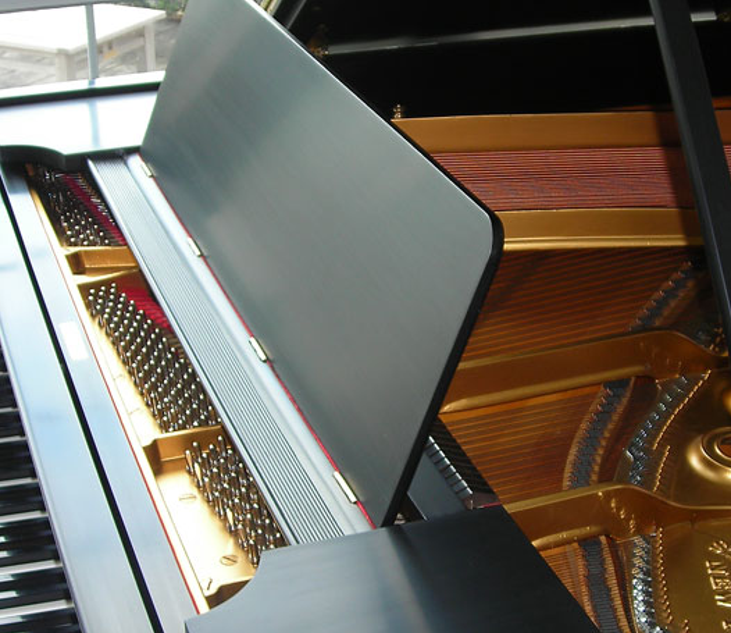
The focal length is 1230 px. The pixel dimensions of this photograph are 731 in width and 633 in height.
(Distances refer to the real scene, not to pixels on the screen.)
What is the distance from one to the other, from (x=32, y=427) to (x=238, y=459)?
0.97ft

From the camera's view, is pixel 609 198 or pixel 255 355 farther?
pixel 609 198

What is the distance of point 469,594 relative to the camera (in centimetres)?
135

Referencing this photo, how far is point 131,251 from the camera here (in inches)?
87.4

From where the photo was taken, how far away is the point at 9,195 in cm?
254

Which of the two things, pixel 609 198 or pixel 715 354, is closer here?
pixel 715 354

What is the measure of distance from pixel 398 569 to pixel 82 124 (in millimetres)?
1663

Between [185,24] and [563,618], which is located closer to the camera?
[563,618]

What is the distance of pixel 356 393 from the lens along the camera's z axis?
1.57 metres

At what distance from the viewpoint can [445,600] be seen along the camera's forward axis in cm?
135

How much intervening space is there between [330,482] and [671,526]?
51 cm

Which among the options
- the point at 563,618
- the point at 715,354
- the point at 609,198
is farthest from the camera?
the point at 609,198

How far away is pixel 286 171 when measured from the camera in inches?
76.6

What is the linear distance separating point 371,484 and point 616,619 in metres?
0.36

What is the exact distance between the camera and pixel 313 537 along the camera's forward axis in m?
1.48

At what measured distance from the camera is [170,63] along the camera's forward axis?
253cm

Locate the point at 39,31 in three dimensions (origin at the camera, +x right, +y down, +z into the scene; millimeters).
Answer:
(-1201, -1052, 4663)

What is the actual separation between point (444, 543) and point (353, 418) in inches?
8.7

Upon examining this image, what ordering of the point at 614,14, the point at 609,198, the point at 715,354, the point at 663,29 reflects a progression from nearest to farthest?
the point at 663,29
the point at 715,354
the point at 609,198
the point at 614,14

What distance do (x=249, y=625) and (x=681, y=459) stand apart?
86 centimetres

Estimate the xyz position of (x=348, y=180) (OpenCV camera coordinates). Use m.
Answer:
(-0.02, -0.19, 1.76)

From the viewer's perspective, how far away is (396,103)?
2906 millimetres

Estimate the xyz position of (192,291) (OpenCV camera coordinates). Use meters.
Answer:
(-0.28, -0.04, 2.04)
